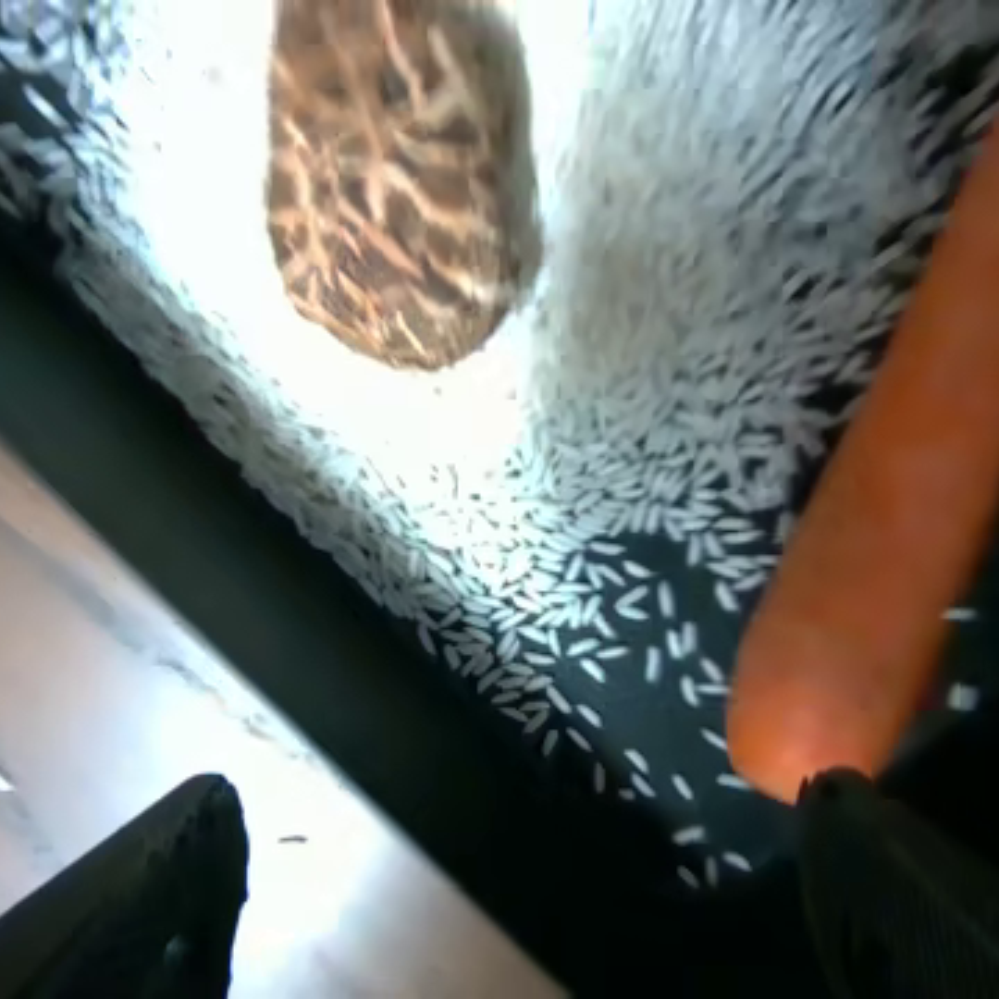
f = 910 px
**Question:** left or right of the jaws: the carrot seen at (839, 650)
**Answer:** The lateral correction needed for the carrot seen at (839, 650) is to the right.

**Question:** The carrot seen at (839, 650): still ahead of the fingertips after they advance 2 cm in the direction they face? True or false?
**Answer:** True.

